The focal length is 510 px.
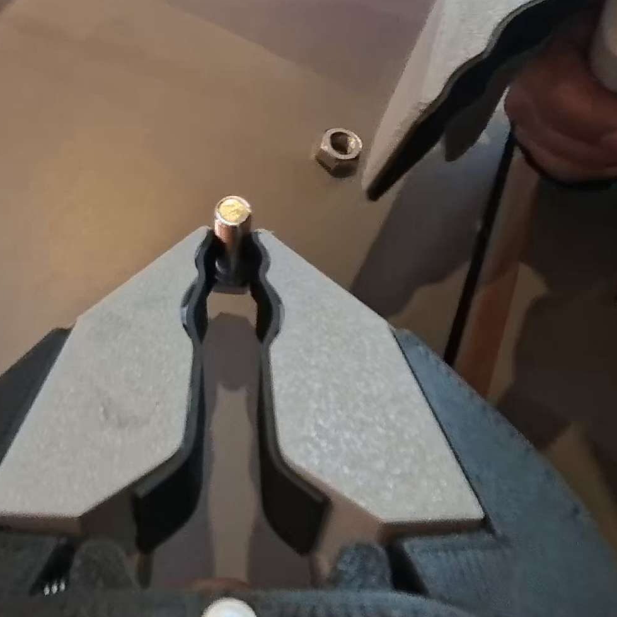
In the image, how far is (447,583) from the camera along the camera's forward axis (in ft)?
0.205

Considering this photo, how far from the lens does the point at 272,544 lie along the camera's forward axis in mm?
165

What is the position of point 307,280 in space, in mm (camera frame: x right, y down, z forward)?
(-1, -6, 110)

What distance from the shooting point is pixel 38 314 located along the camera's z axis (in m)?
0.162

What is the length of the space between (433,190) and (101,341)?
178 millimetres

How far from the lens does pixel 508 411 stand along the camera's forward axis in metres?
0.206

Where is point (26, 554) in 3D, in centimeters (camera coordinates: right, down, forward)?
(-3.4, 2.9, 5.7)

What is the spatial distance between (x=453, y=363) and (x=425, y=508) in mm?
143

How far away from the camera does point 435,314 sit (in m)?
0.210

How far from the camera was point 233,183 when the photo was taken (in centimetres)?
20.1

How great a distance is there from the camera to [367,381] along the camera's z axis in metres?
0.087

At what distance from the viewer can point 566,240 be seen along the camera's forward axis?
242mm

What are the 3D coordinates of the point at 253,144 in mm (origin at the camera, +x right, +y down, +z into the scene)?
(-24, -70, 209)

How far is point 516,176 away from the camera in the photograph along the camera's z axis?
9.69 inches
